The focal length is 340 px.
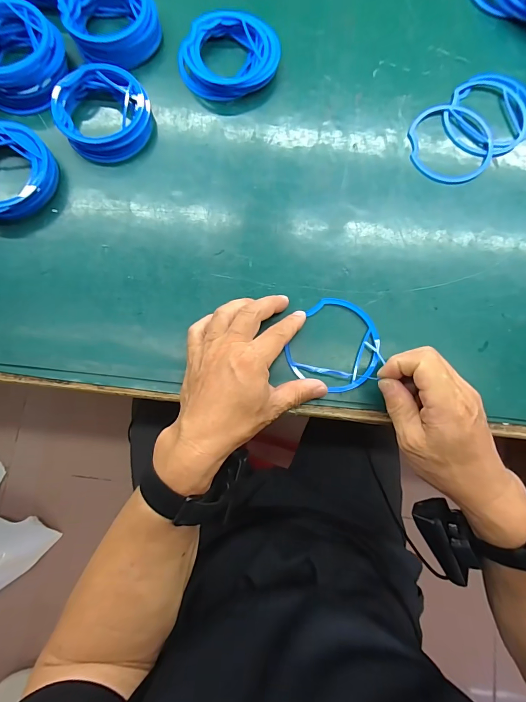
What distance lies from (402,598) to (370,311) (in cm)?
35.2

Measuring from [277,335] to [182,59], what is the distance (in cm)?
33.6

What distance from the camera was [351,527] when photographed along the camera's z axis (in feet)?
1.439

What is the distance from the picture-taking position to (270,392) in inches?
12.02

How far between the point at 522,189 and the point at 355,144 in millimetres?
190

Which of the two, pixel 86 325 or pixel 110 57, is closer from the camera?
pixel 86 325

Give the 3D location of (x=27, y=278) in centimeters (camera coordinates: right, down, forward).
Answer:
(-24.4, -7.5, 35.7)

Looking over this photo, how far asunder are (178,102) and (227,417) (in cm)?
36.0

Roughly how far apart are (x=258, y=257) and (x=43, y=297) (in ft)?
0.737

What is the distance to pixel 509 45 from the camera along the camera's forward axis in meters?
0.414

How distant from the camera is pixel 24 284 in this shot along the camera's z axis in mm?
356

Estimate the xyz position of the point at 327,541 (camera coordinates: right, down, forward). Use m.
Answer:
(0.076, 0.225, 0.406)

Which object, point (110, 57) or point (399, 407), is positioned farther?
point (110, 57)

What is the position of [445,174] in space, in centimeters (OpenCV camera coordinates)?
(20.1, -19.5, 38.1)

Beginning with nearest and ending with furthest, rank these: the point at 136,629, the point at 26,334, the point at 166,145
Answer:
the point at 136,629, the point at 26,334, the point at 166,145

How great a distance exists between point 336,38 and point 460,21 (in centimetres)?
15.6

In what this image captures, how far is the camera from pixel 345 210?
374mm

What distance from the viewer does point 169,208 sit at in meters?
0.369

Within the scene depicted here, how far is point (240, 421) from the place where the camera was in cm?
28.0

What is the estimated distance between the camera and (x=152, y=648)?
279 mm

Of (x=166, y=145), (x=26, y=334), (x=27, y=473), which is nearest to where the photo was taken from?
(x=26, y=334)

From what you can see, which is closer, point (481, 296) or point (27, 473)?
point (481, 296)

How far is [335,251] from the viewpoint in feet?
1.191
